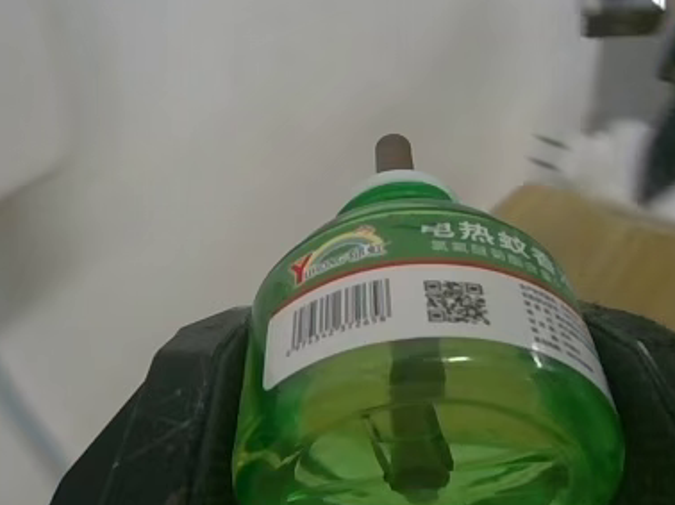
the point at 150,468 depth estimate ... 6.3 centimeters
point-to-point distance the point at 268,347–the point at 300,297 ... 0.6 centimeters
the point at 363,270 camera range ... 7.5 centimeters
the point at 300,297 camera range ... 7.7 centimeters
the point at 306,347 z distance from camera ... 7.1 centimeters
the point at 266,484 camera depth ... 7.2 centimeters
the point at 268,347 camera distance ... 7.6 centimeters
